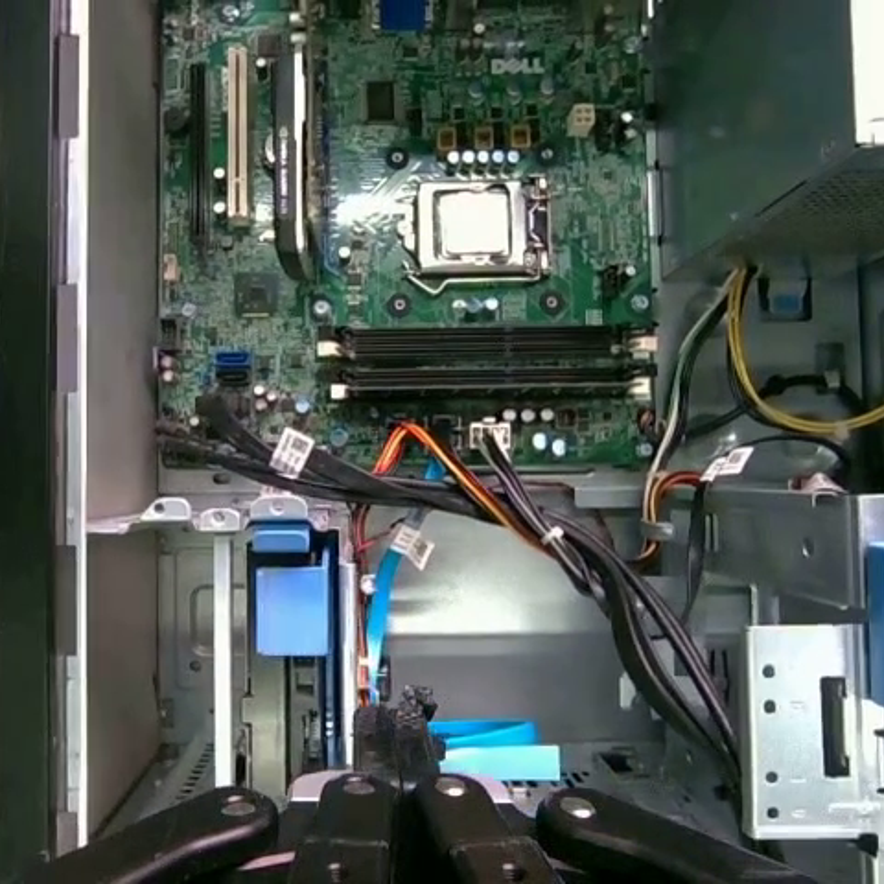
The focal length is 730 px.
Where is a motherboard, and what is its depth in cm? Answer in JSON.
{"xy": [406, 201], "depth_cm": 36.2}
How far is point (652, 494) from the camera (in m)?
0.334
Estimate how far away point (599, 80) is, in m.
0.362
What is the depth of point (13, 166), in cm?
20.8
